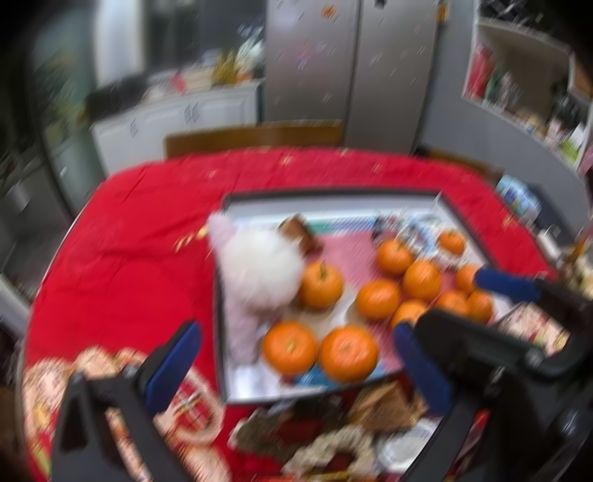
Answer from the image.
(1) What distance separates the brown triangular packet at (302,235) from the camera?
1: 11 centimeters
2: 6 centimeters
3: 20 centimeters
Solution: 3
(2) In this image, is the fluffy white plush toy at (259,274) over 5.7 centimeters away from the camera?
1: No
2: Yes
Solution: 2
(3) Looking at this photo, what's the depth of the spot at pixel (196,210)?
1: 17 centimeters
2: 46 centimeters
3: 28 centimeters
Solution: 3
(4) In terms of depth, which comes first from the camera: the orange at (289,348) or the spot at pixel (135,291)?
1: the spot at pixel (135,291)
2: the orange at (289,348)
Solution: 2
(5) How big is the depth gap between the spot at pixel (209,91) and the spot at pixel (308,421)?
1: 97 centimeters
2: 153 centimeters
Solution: 1
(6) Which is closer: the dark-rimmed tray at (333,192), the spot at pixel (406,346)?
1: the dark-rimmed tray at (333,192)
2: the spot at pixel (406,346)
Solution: 2
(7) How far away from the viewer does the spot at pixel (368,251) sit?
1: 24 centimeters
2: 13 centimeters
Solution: 1
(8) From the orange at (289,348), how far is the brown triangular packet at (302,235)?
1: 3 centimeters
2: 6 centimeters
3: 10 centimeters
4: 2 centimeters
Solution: 3
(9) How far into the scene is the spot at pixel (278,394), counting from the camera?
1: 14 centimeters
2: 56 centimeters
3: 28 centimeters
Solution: 1
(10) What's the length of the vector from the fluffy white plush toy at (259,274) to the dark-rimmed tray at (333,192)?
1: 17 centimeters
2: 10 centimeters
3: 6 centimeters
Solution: 1
